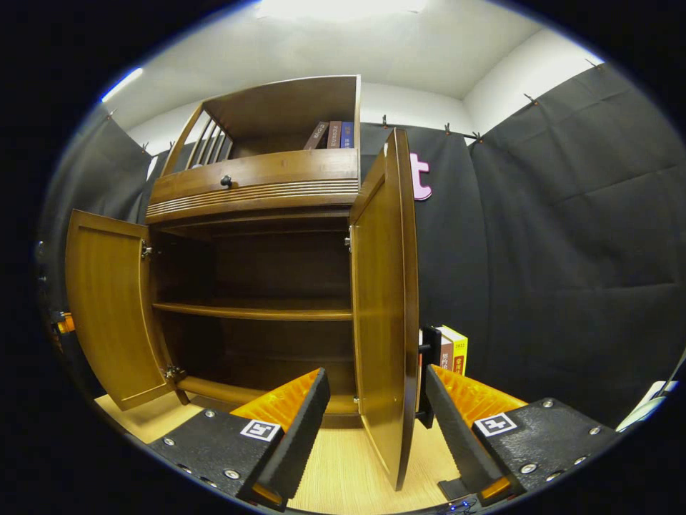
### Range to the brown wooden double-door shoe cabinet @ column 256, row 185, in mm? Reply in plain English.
In this image, the depth of the brown wooden double-door shoe cabinet @ column 256, row 185 is roughly 445 mm.

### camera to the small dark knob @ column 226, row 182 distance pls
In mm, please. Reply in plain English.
The small dark knob @ column 226, row 182 lies at roughly 426 mm from the camera.

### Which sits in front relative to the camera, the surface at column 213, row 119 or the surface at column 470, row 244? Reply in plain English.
Out of the surface at column 213, row 119 and the surface at column 470, row 244, closest to the camera is the surface at column 213, row 119.

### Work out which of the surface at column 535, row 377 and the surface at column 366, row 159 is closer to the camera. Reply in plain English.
Of the surface at column 535, row 377 and the surface at column 366, row 159, the shallower in depth is the surface at column 535, row 377.

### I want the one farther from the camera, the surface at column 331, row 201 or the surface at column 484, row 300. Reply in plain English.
Between the surface at column 484, row 300 and the surface at column 331, row 201, the one that lies farther from the camera is the surface at column 484, row 300.

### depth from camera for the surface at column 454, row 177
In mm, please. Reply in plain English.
The camera is separated from the surface at column 454, row 177 by 1010 mm.

